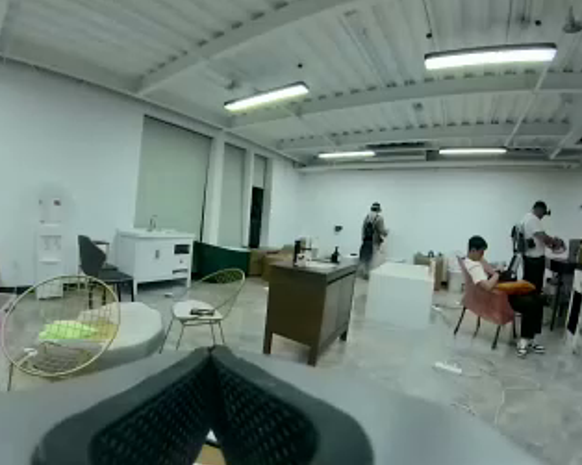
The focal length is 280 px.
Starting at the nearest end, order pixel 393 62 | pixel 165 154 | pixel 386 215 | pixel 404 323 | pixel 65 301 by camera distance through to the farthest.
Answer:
pixel 65 301 → pixel 393 62 → pixel 404 323 → pixel 165 154 → pixel 386 215

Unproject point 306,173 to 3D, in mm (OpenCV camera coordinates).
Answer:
(358, -1252, 5974)

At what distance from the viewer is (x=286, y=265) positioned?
6.880ft

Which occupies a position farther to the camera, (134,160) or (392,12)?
(134,160)

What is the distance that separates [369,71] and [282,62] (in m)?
1.00

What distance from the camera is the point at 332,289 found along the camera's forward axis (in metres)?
2.06

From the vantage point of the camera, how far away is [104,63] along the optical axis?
239.8 cm

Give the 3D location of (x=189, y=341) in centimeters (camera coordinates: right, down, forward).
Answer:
(-78.7, 91.0, 210.4)

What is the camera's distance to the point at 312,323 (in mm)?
1967

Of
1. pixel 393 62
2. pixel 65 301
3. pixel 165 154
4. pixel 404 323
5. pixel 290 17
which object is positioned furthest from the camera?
pixel 165 154

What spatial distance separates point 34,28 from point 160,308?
320.5 cm

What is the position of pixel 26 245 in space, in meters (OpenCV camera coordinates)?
(-2.768, 0.186, 2.129)

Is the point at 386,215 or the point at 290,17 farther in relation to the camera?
the point at 386,215

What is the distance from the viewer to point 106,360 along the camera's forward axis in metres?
1.20

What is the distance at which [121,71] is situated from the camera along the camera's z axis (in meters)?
2.63

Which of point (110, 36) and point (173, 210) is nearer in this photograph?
point (110, 36)

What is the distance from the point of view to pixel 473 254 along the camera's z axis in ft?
9.58

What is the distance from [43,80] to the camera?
2042 millimetres

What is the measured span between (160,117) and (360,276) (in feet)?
14.50

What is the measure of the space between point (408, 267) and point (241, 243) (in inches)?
118.56

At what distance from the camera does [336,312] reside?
2.21 metres

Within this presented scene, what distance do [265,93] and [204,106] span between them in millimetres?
1494

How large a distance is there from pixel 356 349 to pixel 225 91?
342.2 centimetres
